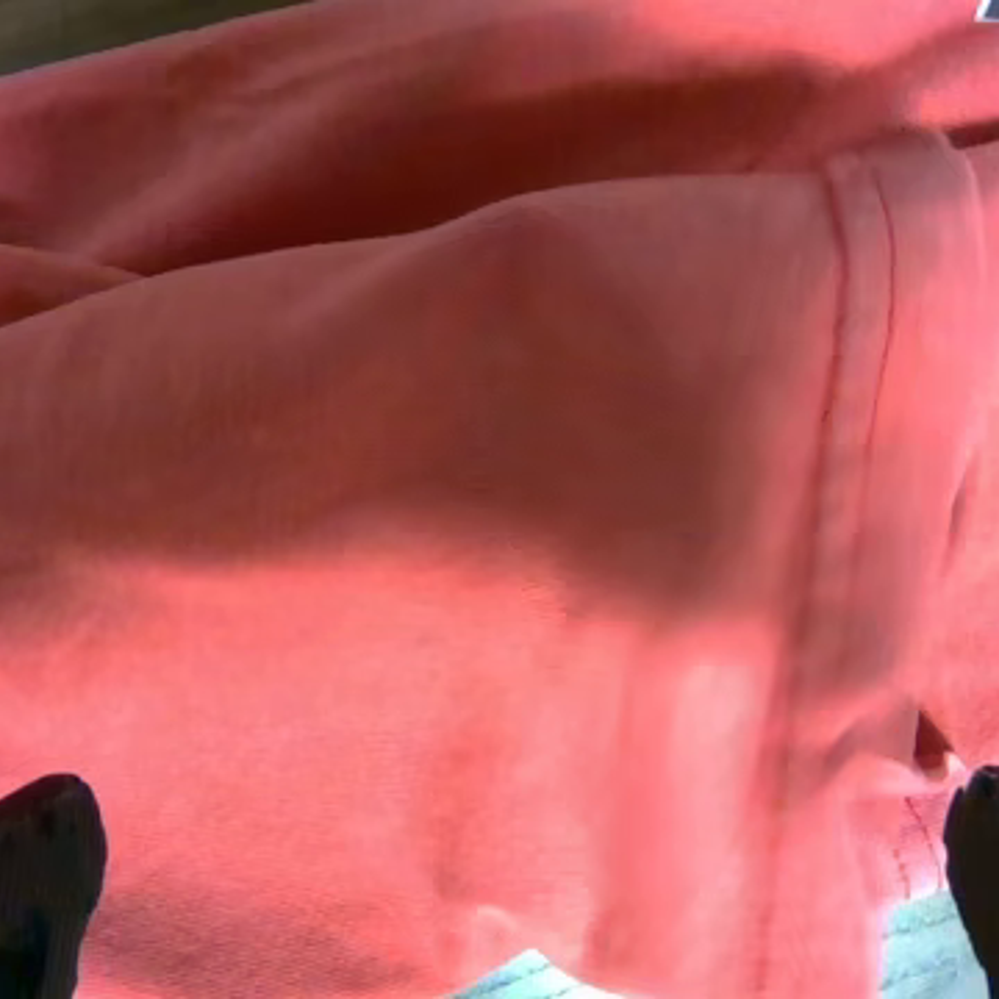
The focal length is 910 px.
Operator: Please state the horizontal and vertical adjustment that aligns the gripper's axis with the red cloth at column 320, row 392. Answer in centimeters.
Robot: 3.0 left; 2.8 up
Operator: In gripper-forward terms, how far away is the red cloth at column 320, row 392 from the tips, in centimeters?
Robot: 5.6
